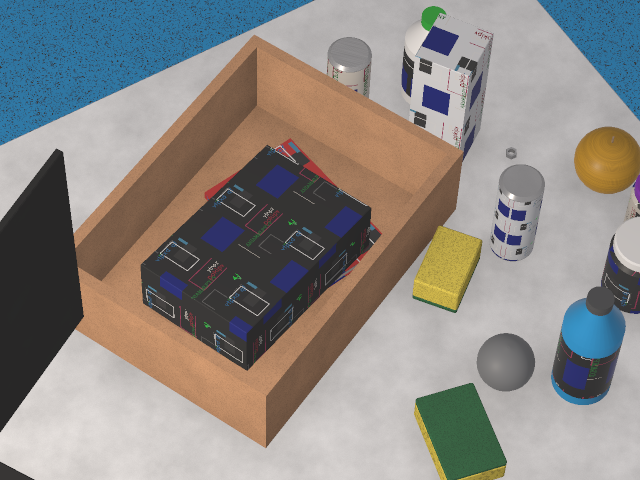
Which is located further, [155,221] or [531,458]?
[155,221]

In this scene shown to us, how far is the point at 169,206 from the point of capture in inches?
105.28

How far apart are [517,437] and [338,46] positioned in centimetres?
51.6

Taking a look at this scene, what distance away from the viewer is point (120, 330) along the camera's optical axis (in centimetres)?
250.5

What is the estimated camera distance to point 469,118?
8.709 ft

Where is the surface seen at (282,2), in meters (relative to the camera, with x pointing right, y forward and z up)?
(-0.068, 4.020, 0.431)

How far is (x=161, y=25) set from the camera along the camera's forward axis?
398.4cm

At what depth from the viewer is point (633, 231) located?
2.549 meters

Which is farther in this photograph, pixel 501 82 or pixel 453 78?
pixel 501 82

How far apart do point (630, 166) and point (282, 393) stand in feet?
1.732

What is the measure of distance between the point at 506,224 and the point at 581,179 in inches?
5.87

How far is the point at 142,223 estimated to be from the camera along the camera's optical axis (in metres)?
2.633

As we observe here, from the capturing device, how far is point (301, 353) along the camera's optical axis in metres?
2.433

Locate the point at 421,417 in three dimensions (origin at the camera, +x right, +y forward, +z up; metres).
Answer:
(0.114, 2.492, -0.200)

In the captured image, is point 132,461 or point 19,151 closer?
point 132,461

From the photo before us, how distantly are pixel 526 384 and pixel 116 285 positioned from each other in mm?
495

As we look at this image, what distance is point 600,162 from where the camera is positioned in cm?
264.6
